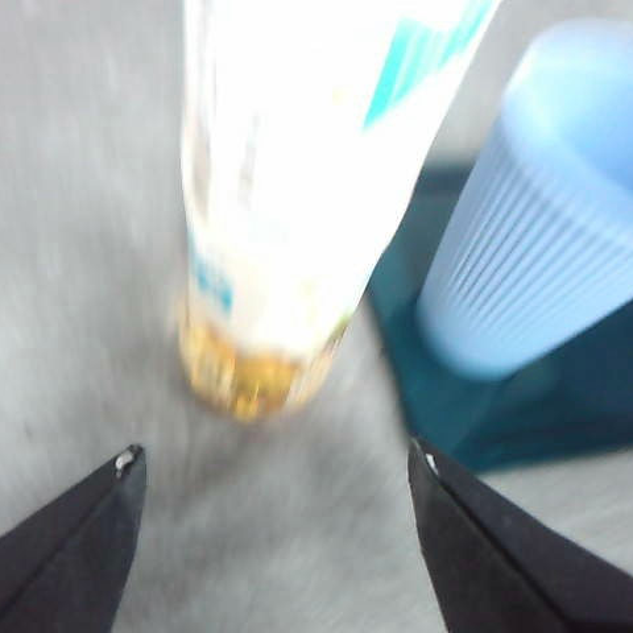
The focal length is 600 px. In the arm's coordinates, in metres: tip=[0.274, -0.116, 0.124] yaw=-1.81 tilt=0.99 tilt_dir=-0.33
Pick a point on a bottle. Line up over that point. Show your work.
Bottle: at (317, 102)
Going straight down, the gripper lands at: (242, 580)
Offset right in the image ≈ -0.001 m
Offset up in the image ≈ 0.046 m
Image right, in the arm's axes = (cos(yaw), sin(yaw)) = (cos(-1.81), sin(-1.81)) = (-0.237, -0.972)
Image up, in the arm's axes = (-sin(yaw), cos(yaw)) = (0.972, -0.237)
Move = offset right × image right + offset up × image up = -0.001 × (-0.237, -0.972) + 0.046 × (0.972, -0.237) = (0.045, -0.010) m
Goal = tip + move = (0.274, -0.116) + (0.045, -0.010) = (0.319, -0.126) m
Length of the move = √(0.045² + (-0.010)²) = 0.046 m
Lined up already (within 0.02 m)? 0.046 ≥ 0.02, so no
